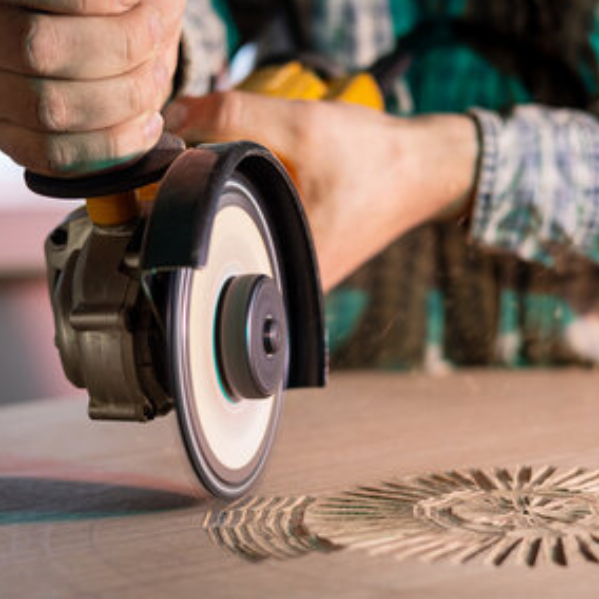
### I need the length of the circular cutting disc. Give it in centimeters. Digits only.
11.5

